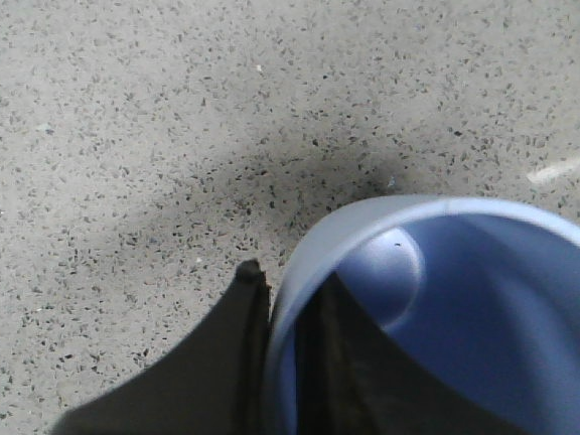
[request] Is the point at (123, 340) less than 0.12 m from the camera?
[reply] No.
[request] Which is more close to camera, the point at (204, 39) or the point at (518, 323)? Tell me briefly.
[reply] The point at (518, 323) is nearer the lens.
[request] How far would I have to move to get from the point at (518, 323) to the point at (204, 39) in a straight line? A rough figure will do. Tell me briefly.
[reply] Estimated: 0.17 m.
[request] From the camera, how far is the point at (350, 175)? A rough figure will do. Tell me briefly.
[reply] The point at (350, 175) sits about 0.21 m away.
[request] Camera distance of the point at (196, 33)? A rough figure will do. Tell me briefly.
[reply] I'd say 0.22 m.
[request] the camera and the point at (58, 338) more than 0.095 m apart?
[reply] Yes.
